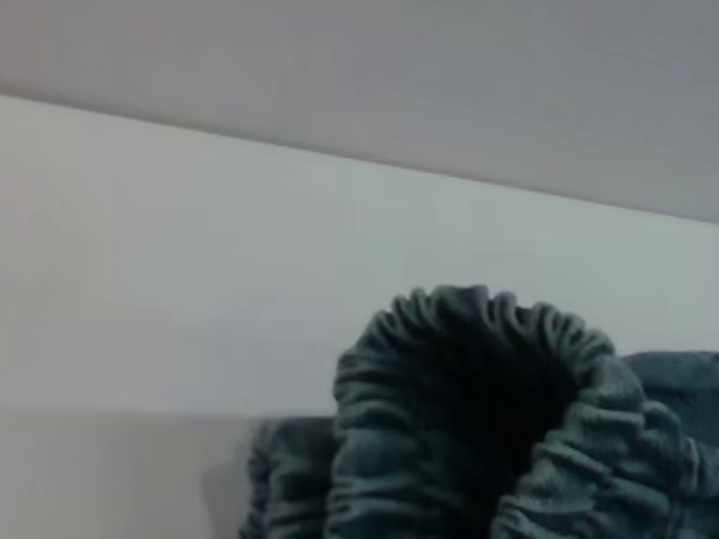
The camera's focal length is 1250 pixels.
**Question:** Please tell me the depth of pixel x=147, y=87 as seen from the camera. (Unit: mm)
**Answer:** Its depth is about 344mm.

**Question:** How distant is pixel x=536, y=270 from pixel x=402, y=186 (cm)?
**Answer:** Somewhere around 4.7cm.

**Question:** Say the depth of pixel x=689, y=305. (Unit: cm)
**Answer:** 37.6cm.

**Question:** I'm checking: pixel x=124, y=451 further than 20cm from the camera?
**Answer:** yep

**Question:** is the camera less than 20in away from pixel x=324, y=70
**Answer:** yep

